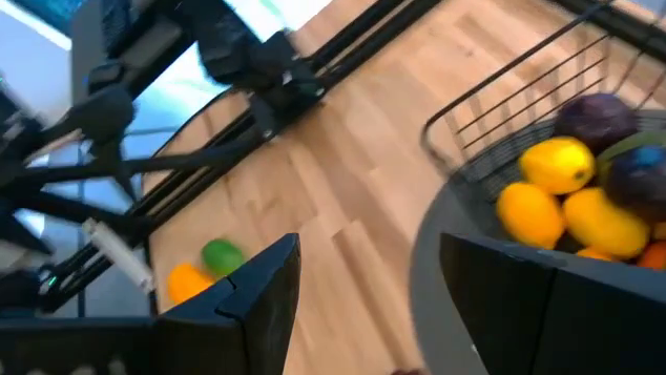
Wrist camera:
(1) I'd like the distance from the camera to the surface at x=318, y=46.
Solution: ~60cm
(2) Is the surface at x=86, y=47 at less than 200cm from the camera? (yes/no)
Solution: yes
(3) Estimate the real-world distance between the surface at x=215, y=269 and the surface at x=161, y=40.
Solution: ~61cm
